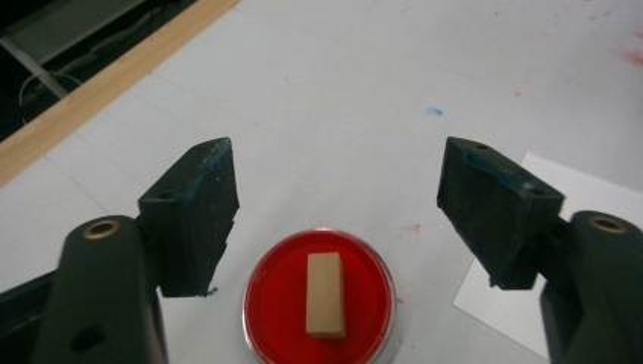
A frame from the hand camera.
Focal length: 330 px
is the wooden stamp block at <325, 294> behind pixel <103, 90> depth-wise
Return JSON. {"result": false}
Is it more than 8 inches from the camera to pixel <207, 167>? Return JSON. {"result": false}
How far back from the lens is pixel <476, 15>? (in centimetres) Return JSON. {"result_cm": 29.3}
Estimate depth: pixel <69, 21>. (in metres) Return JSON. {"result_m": 1.272}
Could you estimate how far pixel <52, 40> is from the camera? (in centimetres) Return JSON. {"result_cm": 125.5}
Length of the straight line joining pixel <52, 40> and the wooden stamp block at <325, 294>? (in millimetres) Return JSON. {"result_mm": 1632}
